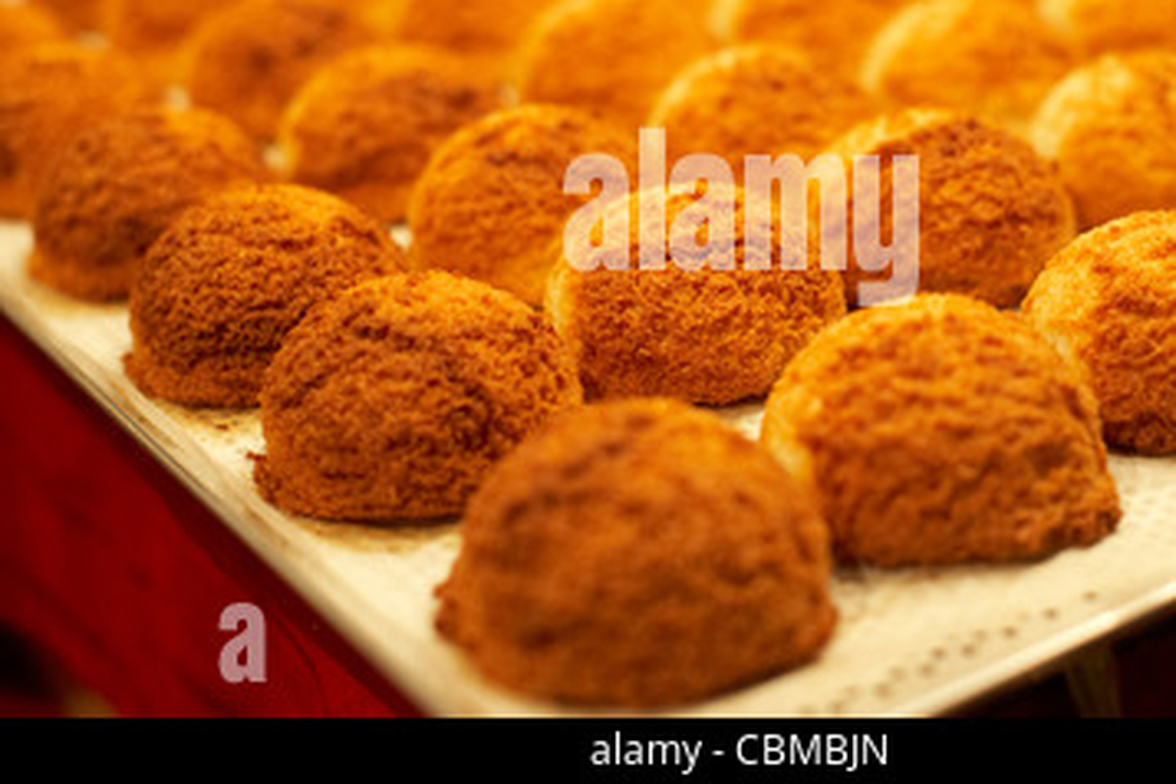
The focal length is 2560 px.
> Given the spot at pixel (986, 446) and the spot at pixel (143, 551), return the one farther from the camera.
That's the spot at pixel (143, 551).
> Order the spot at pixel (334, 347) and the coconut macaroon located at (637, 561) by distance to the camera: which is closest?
Going with the coconut macaroon located at (637, 561).
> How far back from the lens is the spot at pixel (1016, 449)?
Close to 44.7 centimeters.
